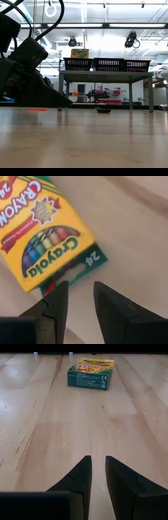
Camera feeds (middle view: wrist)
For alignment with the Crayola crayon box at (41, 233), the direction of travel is left.
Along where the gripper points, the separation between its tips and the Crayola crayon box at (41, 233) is 2.5 cm.
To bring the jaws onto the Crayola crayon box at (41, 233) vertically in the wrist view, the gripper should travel 3.4 cm up.
